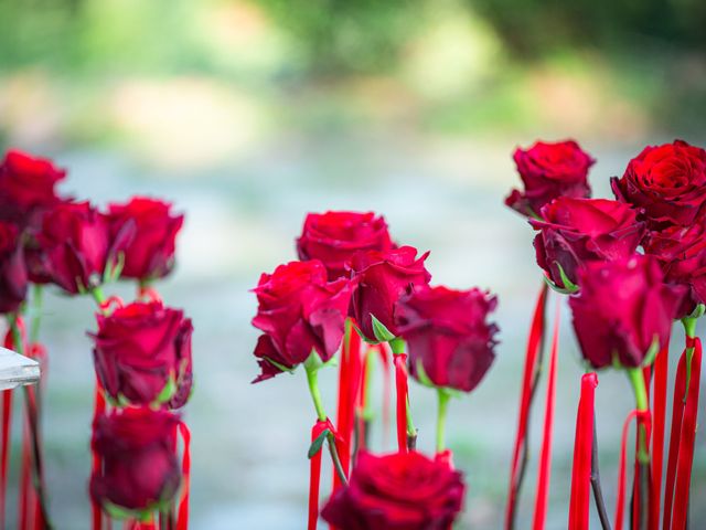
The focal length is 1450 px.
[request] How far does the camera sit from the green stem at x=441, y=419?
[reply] about 790mm
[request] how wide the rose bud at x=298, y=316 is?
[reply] about 58mm
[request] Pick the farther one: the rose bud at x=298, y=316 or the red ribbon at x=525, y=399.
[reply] the red ribbon
